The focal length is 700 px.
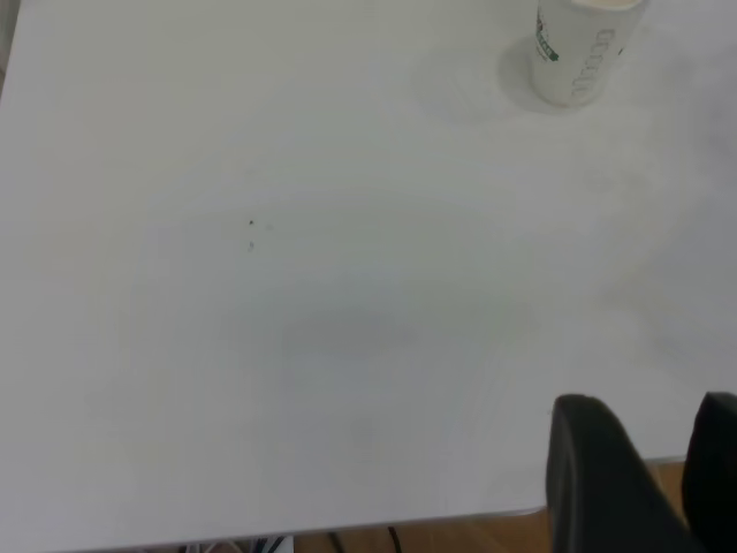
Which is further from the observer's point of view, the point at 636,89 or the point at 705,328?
the point at 636,89

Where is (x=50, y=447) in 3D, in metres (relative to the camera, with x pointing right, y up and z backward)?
(-0.222, -0.111, -0.486)

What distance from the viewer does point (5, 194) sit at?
57.6 centimetres

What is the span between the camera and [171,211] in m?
0.564

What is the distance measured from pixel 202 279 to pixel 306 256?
0.081 meters

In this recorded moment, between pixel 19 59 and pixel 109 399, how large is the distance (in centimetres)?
34.2

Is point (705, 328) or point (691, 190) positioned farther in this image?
point (691, 190)

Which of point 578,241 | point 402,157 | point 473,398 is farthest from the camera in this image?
point 402,157

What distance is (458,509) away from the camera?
46.0 cm

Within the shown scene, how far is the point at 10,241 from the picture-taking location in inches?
21.91

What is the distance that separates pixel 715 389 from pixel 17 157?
568 millimetres

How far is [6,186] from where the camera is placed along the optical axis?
1.899 feet

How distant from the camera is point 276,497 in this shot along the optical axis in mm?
467

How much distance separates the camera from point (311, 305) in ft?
1.722

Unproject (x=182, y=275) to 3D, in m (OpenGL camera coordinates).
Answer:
(-0.148, 0.007, -0.539)

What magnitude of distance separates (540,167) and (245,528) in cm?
35.1

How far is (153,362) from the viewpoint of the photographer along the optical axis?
50.9cm

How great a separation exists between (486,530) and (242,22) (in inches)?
43.68

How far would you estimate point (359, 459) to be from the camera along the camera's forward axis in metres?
0.475

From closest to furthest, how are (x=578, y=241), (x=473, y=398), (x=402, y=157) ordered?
(x=473, y=398), (x=578, y=241), (x=402, y=157)

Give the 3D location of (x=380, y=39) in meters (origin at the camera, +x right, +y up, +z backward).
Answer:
(0.004, 0.219, -0.634)

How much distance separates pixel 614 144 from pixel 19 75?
517mm
